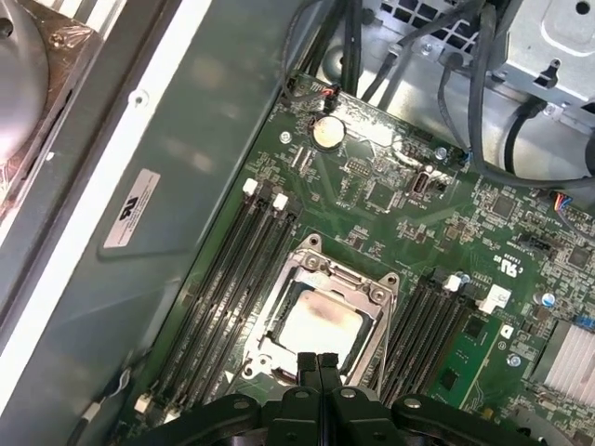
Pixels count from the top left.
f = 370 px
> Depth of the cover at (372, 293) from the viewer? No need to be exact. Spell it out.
Twenty-three centimetres.
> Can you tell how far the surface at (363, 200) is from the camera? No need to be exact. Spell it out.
Twenty-four centimetres.
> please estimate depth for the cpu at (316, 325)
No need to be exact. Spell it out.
Twenty-three centimetres.
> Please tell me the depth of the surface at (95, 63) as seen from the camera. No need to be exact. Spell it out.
Nine centimetres.
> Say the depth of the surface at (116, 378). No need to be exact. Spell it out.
Twenty-one centimetres.
